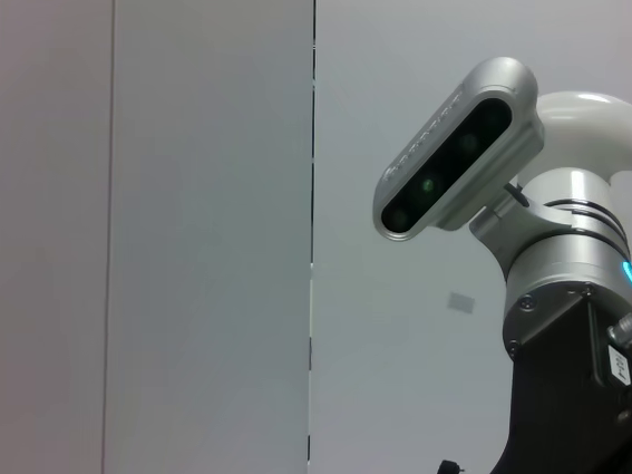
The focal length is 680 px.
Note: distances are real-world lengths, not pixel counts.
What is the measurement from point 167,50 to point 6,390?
333mm

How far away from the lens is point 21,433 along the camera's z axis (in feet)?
1.559

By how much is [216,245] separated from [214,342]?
3.95 inches

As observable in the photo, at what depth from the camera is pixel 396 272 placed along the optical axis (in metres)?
0.877

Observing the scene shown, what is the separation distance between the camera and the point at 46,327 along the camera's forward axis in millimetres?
496

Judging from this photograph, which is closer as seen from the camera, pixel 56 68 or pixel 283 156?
pixel 56 68

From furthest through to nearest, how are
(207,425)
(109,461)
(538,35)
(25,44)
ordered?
(538,35), (207,425), (109,461), (25,44)

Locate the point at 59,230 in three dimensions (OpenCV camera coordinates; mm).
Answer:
(-191, -5, 509)

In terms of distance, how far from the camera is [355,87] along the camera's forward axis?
905 millimetres

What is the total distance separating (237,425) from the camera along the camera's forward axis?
0.742m

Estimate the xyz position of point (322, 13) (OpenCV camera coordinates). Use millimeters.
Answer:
(9, -301, 925)

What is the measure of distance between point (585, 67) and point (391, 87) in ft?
0.761

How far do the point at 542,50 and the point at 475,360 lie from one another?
384 mm

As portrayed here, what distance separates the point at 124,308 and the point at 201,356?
0.420 feet

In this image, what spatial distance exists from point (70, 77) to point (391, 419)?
575 millimetres

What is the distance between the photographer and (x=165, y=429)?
0.624 metres

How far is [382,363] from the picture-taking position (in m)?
0.879

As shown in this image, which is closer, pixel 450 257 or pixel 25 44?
pixel 25 44

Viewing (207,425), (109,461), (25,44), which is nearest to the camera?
(25,44)

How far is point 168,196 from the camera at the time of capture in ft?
2.072

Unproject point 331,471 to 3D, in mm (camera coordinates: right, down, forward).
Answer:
(21, 310, 897)

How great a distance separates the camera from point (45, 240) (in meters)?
0.496
